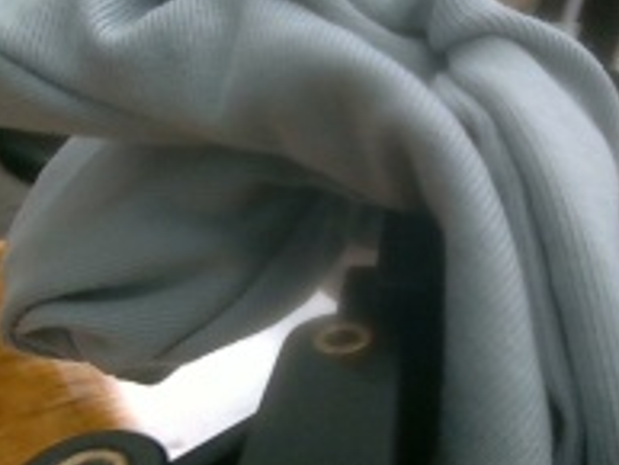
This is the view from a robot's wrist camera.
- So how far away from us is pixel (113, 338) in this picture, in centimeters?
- 13.2 cm.
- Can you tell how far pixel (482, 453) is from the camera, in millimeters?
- 69 mm.
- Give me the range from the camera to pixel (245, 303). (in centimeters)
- 13.5 cm.
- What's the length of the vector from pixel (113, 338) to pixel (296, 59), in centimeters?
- 6.8 cm.
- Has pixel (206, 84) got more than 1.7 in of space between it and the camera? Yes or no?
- Yes.
